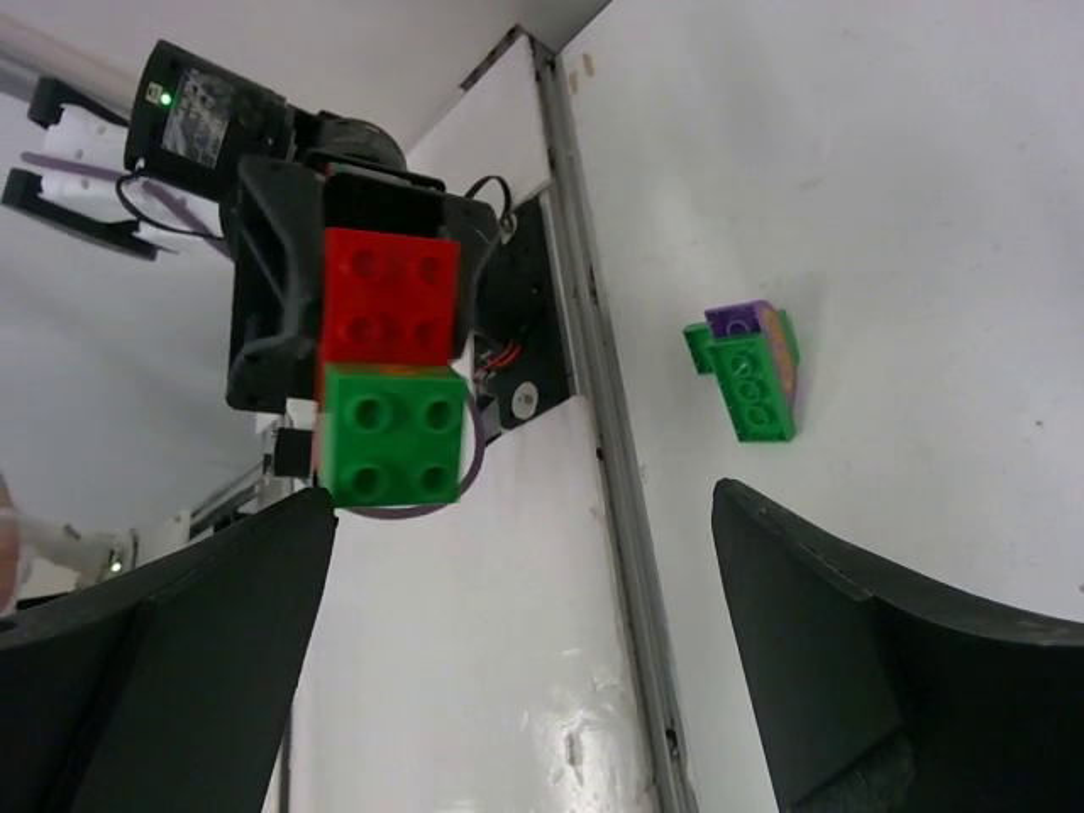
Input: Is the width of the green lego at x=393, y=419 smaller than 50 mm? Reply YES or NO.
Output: YES.
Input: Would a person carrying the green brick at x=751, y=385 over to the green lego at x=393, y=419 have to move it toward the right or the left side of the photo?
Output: left
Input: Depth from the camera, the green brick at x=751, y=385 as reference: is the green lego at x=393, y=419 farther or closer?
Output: closer
